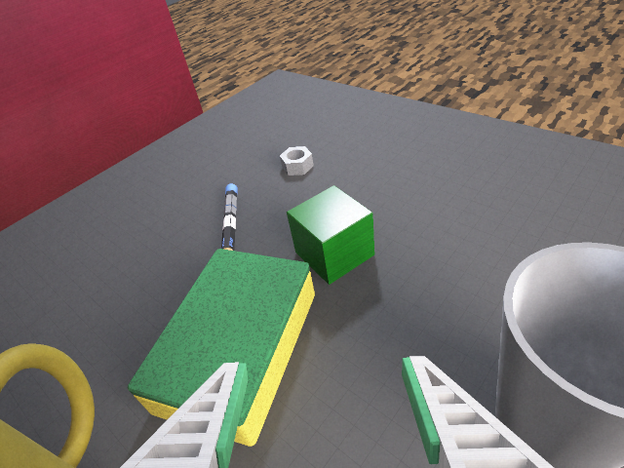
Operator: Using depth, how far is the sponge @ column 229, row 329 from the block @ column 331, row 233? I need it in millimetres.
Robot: Roughly 83 millimetres
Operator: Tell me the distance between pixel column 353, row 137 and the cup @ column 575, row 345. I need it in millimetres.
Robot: Roughly 274 millimetres
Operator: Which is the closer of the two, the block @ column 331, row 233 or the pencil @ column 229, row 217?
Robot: The block
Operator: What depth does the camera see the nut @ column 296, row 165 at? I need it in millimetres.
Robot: Roughly 372 millimetres
